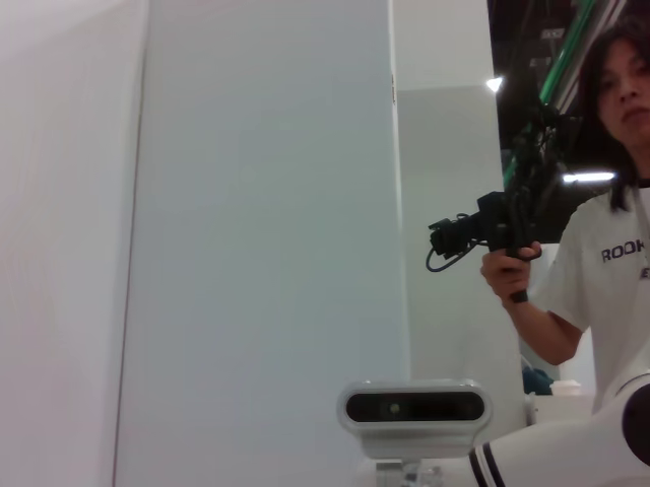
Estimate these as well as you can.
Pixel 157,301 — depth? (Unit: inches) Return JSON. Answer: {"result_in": 34.0}
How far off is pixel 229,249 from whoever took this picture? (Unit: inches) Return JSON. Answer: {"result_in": 34.3}
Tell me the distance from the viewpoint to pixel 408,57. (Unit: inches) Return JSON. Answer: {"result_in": 87.6}
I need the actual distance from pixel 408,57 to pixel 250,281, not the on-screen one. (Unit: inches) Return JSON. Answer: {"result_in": 63.2}
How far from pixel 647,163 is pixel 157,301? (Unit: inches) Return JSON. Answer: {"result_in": 33.6}
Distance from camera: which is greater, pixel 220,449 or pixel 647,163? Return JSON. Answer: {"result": "pixel 647,163"}
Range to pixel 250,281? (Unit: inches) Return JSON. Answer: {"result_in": 33.8}
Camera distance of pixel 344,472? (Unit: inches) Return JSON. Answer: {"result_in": 31.1}
